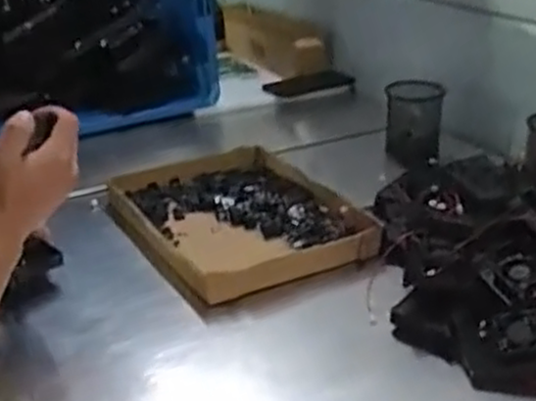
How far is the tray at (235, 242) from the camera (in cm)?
92.4
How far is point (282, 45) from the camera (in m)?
1.449
